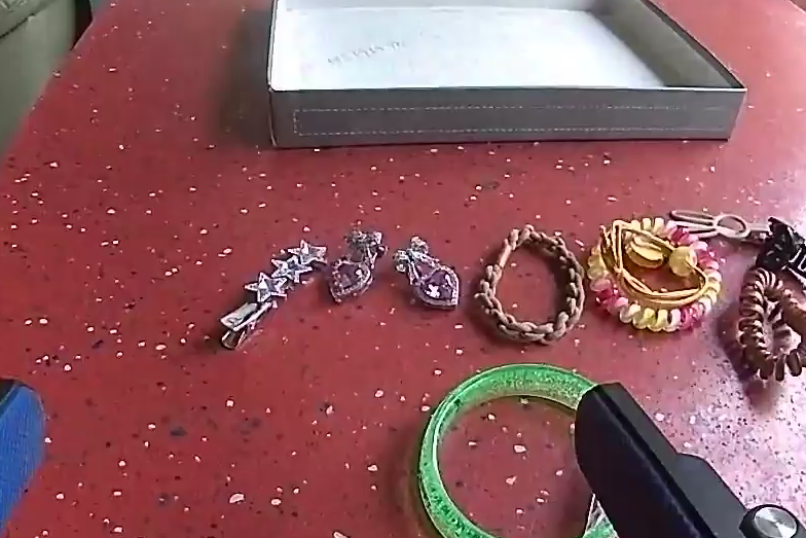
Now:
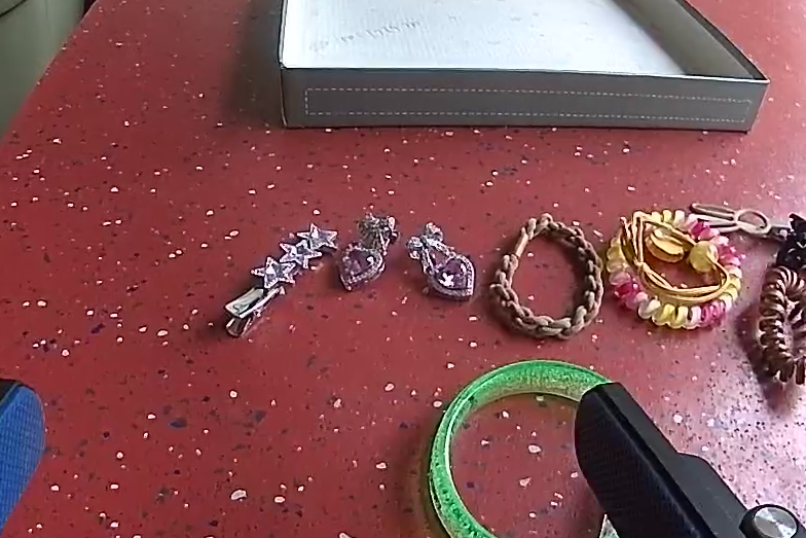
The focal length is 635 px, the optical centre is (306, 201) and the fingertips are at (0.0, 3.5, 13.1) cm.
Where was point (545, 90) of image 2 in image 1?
[527, 105]
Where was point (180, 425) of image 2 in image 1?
[179, 433]
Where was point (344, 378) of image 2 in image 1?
[336, 385]
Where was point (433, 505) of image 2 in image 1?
[423, 504]
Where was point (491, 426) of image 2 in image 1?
[478, 428]
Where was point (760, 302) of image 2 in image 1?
[739, 304]
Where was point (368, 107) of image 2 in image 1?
[355, 126]
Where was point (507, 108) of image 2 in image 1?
[490, 124]
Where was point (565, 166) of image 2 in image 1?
[547, 178]
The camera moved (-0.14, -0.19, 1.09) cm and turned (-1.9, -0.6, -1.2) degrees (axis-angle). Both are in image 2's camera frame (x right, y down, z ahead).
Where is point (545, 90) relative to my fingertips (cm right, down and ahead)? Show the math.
In image 1: (527, 105)
Lens distortion: too large to triangulate
Depth by eye ≈ 30.9 cm
Right of the camera ≈ 12.4 cm
Down from the camera ≈ -5.8 cm
Offset = (right, down, depth) - fingertips = (12.4, -5.8, 30.9) - (0.0, 3.5, 13.1) = (12.4, -9.3, 17.8) cm
Between the fingers? no
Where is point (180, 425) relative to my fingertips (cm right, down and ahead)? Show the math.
In image 1: (179, 433)
Lens distortion: too large to triangulate
Depth by eye ≈ 20.2 cm
Right of the camera ≈ -4.2 cm
Down from the camera ≈ 7.5 cm
Offset = (right, down, depth) - fingertips = (-4.2, 7.5, 20.2) - (0.0, 3.5, 13.1) = (-4.2, 4.0, 7.1) cm
Between the fingers? no
